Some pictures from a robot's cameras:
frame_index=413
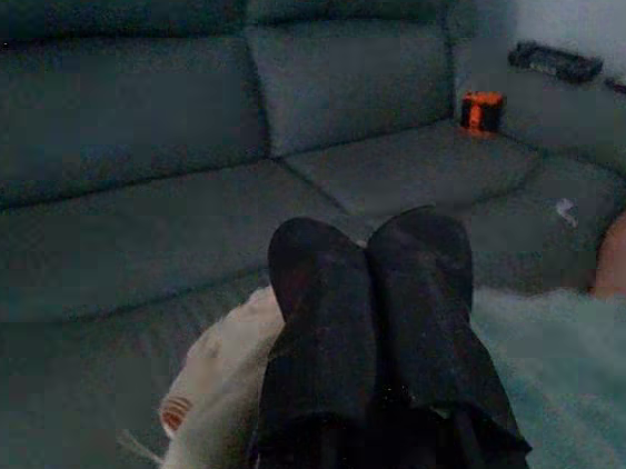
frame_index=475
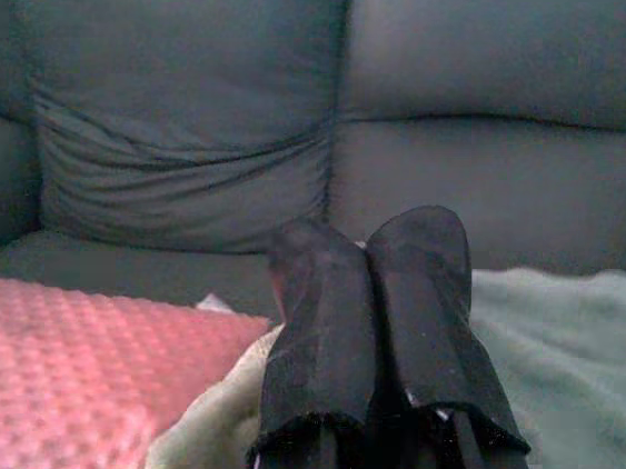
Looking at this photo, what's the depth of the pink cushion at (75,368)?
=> Depth: 42.4 centimeters.
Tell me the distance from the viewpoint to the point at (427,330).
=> About 6.3 centimeters from the camera.
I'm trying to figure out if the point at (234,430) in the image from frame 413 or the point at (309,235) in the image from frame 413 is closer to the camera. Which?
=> Pretty sure it's the point at (234,430) in the image from frame 413.
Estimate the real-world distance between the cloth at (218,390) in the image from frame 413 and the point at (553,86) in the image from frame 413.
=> Close to 113.6 centimeters.
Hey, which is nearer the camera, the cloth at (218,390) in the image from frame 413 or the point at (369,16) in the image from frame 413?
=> the cloth at (218,390) in the image from frame 413
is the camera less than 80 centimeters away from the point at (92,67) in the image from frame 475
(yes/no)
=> Yes
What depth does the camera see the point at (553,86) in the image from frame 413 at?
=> 99.8 centimeters from the camera.
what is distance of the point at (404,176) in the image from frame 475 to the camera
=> The point at (404,176) in the image from frame 475 sits about 71.4 centimeters away.
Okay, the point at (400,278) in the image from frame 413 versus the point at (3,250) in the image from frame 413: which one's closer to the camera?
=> The point at (400,278) in the image from frame 413.
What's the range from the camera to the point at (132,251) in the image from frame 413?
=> Roughly 64.9 centimeters.
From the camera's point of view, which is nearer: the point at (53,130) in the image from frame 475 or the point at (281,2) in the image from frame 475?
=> It's the point at (281,2) in the image from frame 475.
